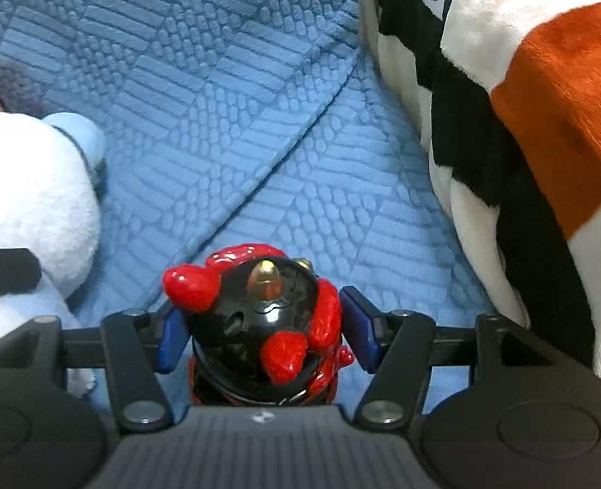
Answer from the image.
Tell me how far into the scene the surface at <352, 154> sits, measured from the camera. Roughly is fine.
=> roughly 11 inches
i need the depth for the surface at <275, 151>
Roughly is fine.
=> roughly 11 inches
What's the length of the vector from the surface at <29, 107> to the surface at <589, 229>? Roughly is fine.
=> roughly 16 inches
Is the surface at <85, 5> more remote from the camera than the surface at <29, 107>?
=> nope
